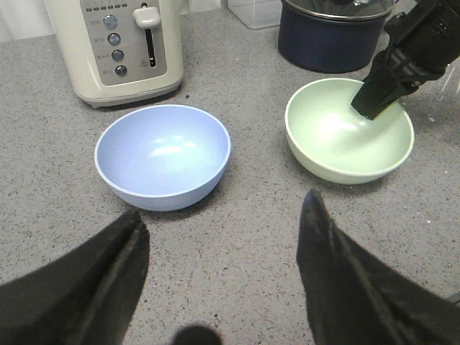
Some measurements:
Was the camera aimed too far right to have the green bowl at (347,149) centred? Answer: No
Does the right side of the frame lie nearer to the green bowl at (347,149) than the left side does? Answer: Yes
